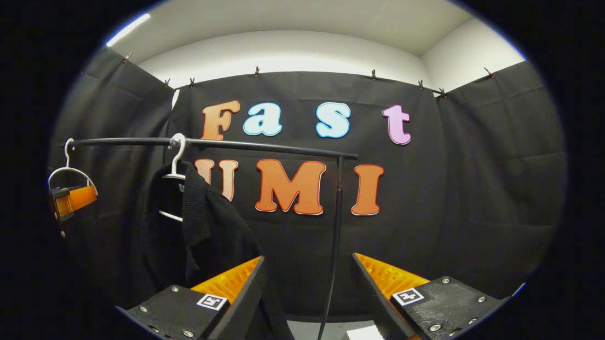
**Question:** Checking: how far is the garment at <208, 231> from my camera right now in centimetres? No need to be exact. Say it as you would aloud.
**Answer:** twenty-four centimetres

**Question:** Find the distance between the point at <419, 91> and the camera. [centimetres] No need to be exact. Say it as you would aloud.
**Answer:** ninety-nine centimetres

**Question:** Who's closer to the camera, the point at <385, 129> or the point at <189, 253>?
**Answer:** the point at <189, 253>

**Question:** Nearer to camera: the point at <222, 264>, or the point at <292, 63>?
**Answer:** the point at <222, 264>

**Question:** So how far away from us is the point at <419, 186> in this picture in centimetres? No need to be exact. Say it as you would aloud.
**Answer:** ninety centimetres

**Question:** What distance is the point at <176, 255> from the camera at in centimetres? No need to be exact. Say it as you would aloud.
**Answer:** thirty-one centimetres

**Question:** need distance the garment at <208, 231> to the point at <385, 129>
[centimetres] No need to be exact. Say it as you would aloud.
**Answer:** one hundred seven centimetres

